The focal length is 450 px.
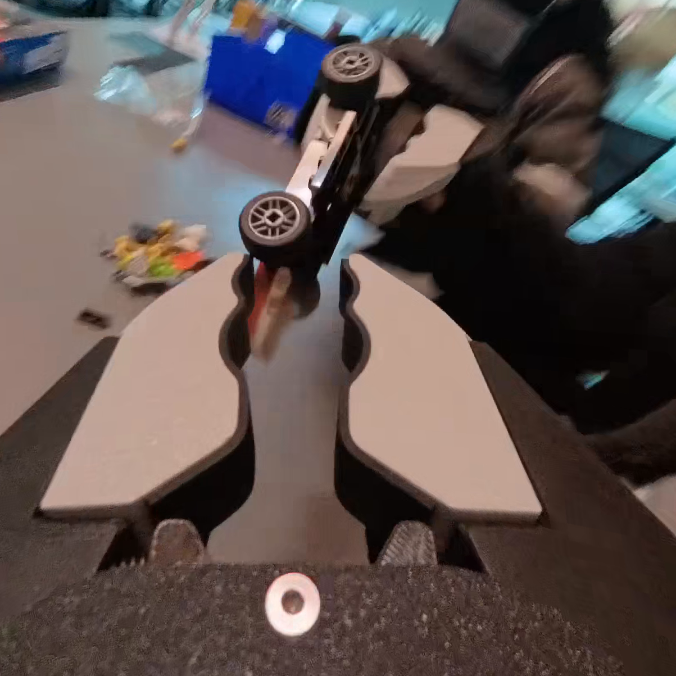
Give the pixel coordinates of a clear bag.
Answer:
[140, 98]

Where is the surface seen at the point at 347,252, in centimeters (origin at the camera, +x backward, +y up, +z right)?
(-45.1, 8.8, 0.7)

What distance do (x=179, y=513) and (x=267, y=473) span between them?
175 millimetres

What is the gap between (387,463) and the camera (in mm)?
72

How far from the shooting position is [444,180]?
0.686 ft

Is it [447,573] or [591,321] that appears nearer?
[447,573]

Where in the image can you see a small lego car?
[335, 155]

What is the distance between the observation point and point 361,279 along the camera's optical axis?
0.370 ft

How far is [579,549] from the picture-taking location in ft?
0.212

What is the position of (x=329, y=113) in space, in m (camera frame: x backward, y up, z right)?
(-0.159, 0.083, -0.004)

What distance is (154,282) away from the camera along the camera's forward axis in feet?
0.945

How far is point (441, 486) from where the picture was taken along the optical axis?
70mm

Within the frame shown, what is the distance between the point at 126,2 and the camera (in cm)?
387.7

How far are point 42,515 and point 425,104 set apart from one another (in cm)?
25.4

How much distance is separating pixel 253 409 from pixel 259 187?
1.075 feet

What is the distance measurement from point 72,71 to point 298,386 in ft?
1.747

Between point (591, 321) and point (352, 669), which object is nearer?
point (352, 669)

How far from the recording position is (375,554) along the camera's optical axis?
22.9 centimetres

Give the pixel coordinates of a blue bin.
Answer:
(256, 91)
